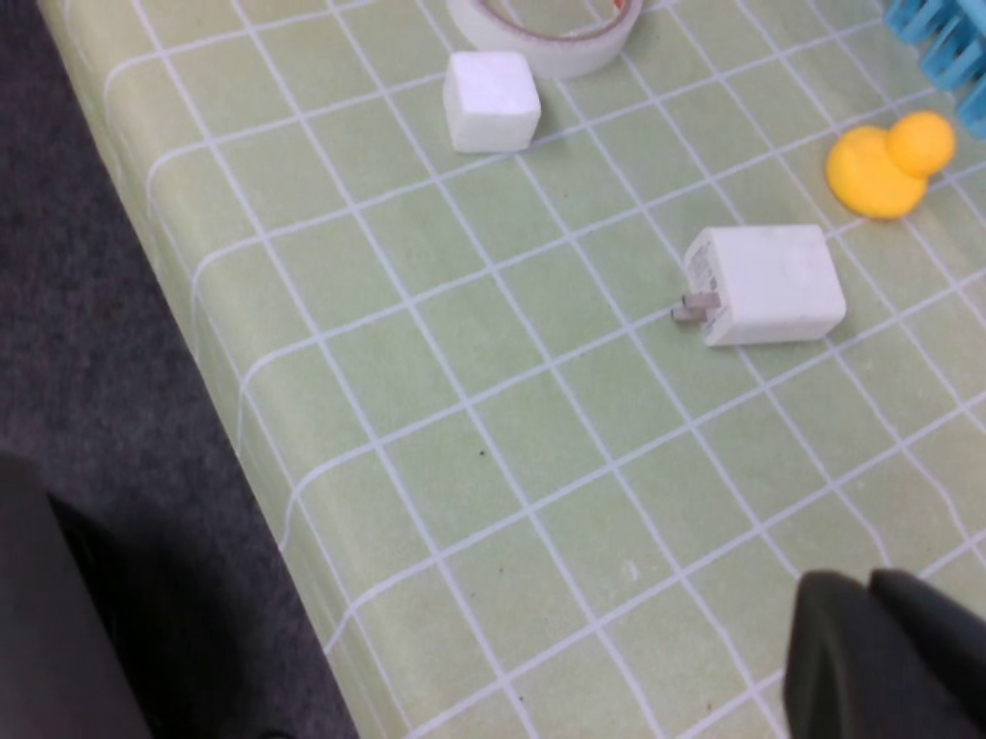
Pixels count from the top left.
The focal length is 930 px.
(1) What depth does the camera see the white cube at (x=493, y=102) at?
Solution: It's 38.0 centimetres away.
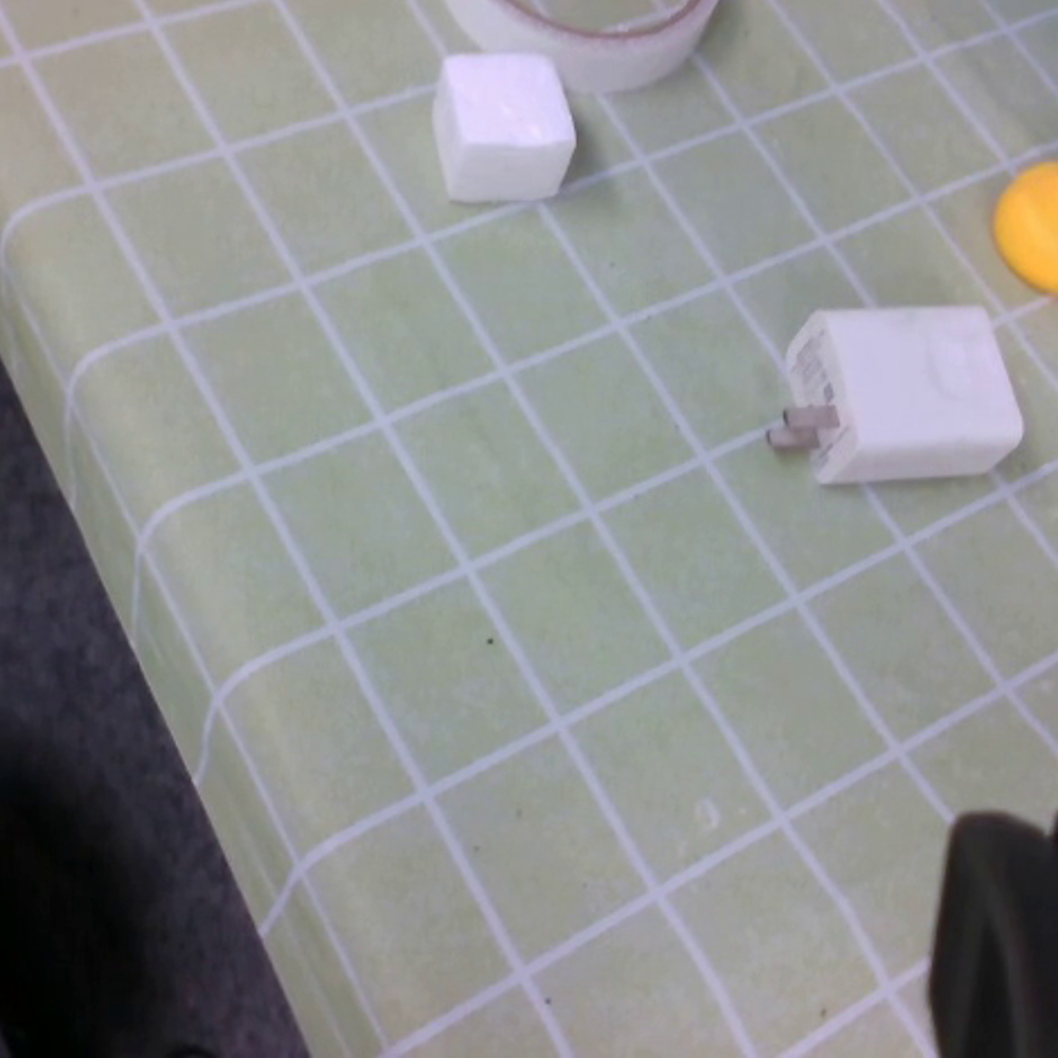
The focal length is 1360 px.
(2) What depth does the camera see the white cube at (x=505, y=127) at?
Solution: It's 38.0 centimetres away.
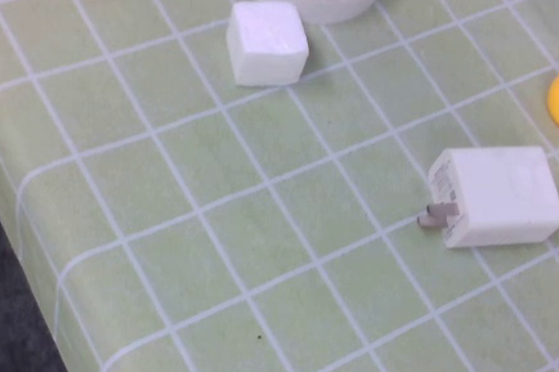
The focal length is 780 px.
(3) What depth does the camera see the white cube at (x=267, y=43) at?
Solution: It's 38.0 centimetres away.
